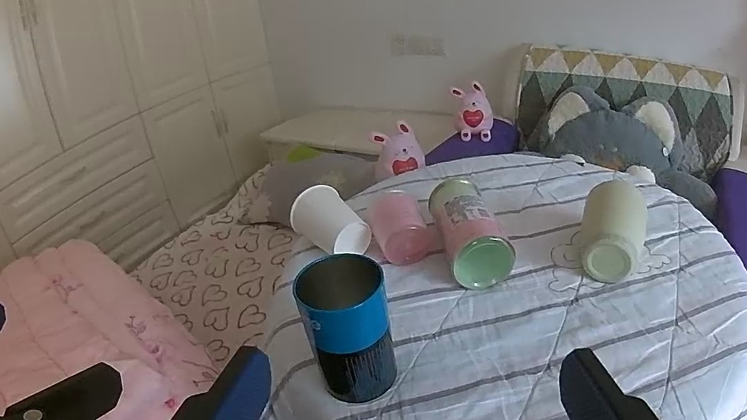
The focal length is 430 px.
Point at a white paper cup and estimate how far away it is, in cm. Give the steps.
Position in the image: (322, 217)
Edge pixels: (311, 241), (350, 207)
Size in the image = sqrt((350 - 311)^2 + (241 - 207)^2) = 52 px
True size ≈ 6.0 cm
Distance from the camera = focal length * true size / size in the image = 430 * 6.0 / 52 = 49.6 cm
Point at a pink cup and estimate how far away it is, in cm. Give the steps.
Position in the image: (395, 217)
Edge pixels: (385, 193), (413, 262)
Size in the image = sqrt((413 - 385)^2 + (262 - 193)^2) = 74 px
True size ≈ 8.8 cm
Distance from the camera = focal length * true size / size in the image = 430 * 8.8 / 74 = 51.1 cm
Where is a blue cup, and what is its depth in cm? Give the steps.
Position in the image: (341, 290)
Edge pixels: (308, 334), (388, 322)
Size in the image = sqrt((388 - 308)^2 + (334 - 322)^2) = 81 px
True size ≈ 5.8 cm
Distance from the camera = focal length * true size / size in the image = 430 * 5.8 / 81 = 30.8 cm
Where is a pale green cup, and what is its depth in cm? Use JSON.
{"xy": [615, 214], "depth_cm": 41.5}
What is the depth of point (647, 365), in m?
0.321
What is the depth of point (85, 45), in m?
1.255
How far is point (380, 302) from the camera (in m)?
0.295
